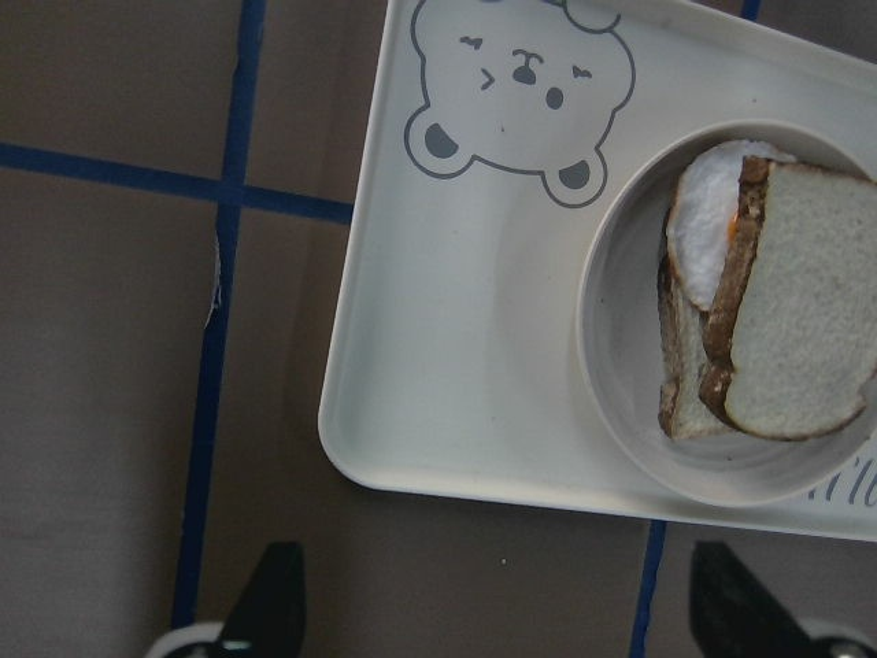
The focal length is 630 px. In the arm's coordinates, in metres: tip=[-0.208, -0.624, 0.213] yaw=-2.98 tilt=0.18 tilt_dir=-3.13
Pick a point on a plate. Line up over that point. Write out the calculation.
Plate: at (732, 469)
Going straight down, the gripper lands at: (411, 408)
Gap right in the picture ≈ 0.169 m
Gap up in the picture ≈ -0.040 m
Picture right, in the arm's axes = (cos(yaw), sin(yaw)) = (cos(-2.98), sin(-2.98)) = (-0.987, -0.161)
Picture up, in the arm's axes = (-sin(yaw), cos(yaw)) = (0.161, -0.987)
Move = gap right × picture right + gap up × picture up = 0.169 × (-0.987, -0.161) + (-0.040) × (0.161, -0.987) = (-0.173, 0.012) m
Goal = tip + move = (-0.208, -0.624) + (-0.173, 0.012) = (-0.381, -0.612) m
Length of the move = √((-0.173)² + 0.012²) = 0.173 m
Lined up before the move (within 0.02 m)? 0.173 ≥ 0.02, so no
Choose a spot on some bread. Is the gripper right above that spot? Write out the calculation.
Bread: at (789, 335)
Going straight down, the gripper lands at: (411, 408)
Gap right in the picture ≈ 0.170 m
Gap up in the picture ≈ 0.037 m
Picture right, in the arm's axes = (cos(yaw), sin(yaw)) = (cos(-2.98), sin(-2.98)) = (-0.987, -0.161)
Picture up, in the arm's axes = (-sin(yaw), cos(yaw)) = (0.161, -0.987)
Move = gap right × picture right + gap up × picture up = 0.170 × (-0.987, -0.161) + 0.037 × (0.161, -0.987) = (-0.162, -0.064) m
Goal = tip + move = (-0.208, -0.624) + (-0.162, -0.064) = (-0.370, -0.688) m
Length of the move = √((-0.162)² + (-0.064)²) = 0.174 m
Lined up (within 0.02 m)? 0.174 ≥ 0.02, so no
